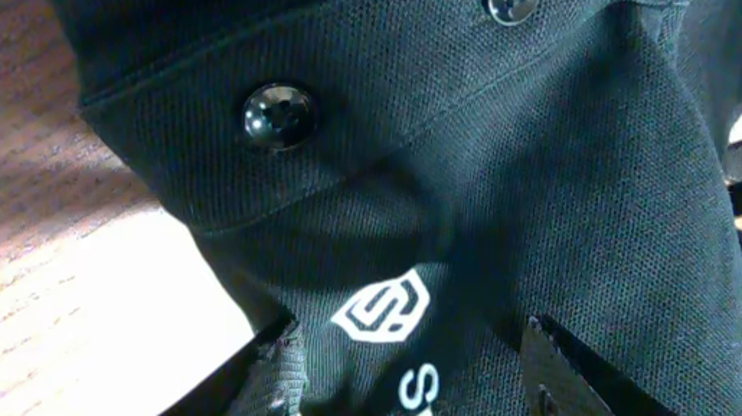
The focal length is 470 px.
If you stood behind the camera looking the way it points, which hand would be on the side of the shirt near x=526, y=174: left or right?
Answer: right
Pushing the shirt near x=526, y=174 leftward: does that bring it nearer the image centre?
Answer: yes
